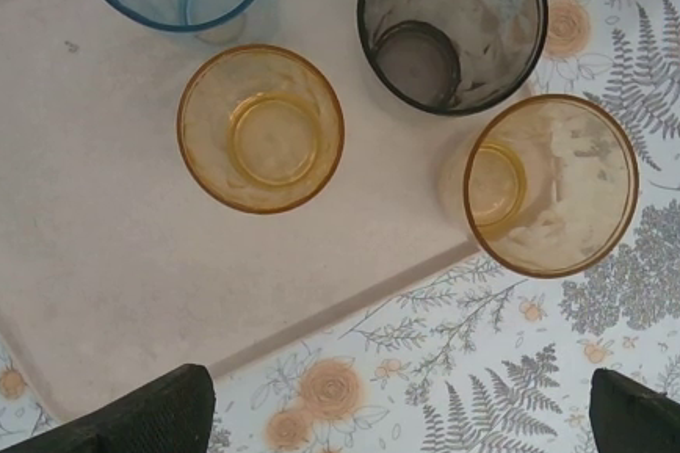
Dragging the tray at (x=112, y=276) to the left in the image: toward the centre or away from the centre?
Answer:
away from the centre
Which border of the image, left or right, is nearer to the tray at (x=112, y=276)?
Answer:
left
